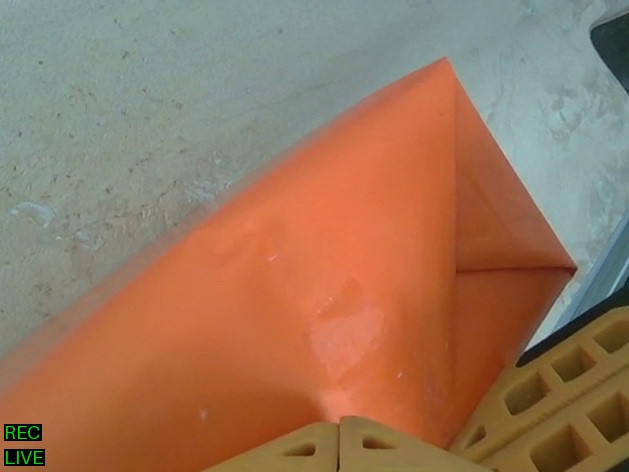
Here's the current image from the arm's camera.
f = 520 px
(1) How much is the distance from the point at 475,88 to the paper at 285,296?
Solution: approx. 31.6 centimetres
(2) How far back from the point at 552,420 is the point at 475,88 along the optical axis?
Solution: approx. 26.3 centimetres
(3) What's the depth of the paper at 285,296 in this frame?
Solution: approx. 9.3 centimetres
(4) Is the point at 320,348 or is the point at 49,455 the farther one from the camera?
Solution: the point at 320,348
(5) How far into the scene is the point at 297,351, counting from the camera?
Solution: approx. 9.2 centimetres
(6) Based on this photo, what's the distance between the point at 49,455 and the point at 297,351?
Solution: approx. 4.1 centimetres
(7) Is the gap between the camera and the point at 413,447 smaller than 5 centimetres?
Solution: no
